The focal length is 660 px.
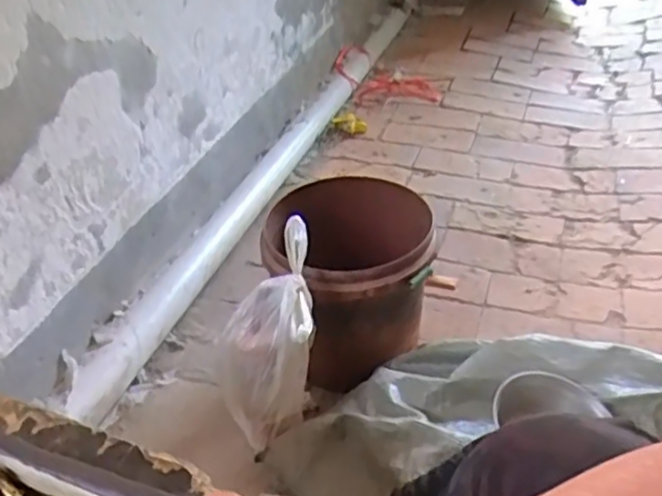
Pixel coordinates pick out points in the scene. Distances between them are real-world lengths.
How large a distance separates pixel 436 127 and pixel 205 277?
748 mm

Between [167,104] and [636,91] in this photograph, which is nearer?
[167,104]

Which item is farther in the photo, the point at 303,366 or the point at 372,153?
the point at 372,153

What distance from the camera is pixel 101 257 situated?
1.00 m

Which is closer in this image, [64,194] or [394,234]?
[64,194]

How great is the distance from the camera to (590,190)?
1479 mm

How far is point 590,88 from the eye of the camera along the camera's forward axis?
187.3cm

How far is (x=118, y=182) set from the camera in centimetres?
101.4

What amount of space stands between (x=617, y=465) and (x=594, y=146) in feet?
4.81

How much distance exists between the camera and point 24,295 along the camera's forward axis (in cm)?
87.4

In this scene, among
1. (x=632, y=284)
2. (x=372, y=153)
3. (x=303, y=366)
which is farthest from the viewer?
(x=372, y=153)

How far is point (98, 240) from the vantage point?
39.03 inches

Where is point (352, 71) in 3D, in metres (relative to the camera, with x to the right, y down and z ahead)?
(0.055, -0.457, 1.699)

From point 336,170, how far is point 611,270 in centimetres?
62.0

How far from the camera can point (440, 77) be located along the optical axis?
1.78 meters

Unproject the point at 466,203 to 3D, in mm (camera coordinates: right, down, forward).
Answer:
(295, -96, 1432)

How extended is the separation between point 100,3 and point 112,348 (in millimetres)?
499

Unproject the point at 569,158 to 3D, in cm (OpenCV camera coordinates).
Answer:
(58.4, -22.0, 160.9)

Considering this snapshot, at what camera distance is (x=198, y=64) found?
1131 mm

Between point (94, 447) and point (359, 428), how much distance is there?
398mm

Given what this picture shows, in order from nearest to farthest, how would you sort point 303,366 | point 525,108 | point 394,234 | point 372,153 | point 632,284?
point 303,366 → point 394,234 → point 632,284 → point 372,153 → point 525,108

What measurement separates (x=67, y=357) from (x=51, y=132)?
327 millimetres

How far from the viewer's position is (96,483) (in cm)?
40.4
